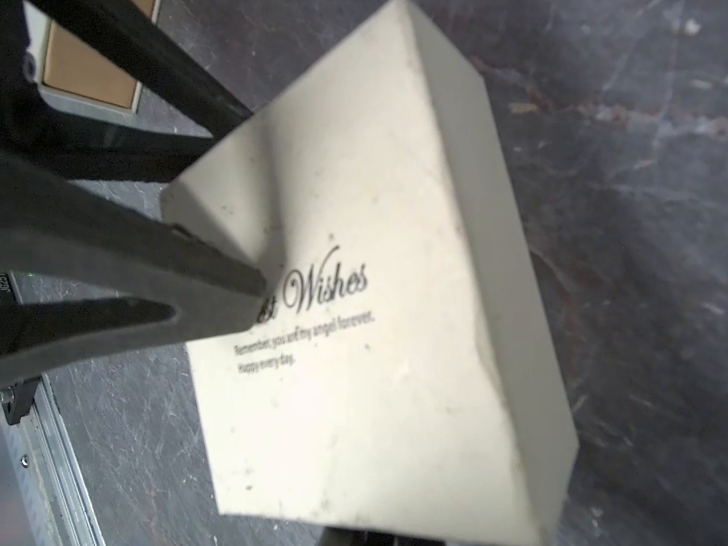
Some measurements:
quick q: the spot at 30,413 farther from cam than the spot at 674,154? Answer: Yes.
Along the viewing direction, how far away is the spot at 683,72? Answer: About 6.7 cm.
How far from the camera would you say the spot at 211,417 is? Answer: About 9.5 cm.
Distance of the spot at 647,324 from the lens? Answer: About 7.1 cm.
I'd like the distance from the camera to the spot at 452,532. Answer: About 5.9 cm.
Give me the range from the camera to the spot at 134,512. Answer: About 20.6 cm.
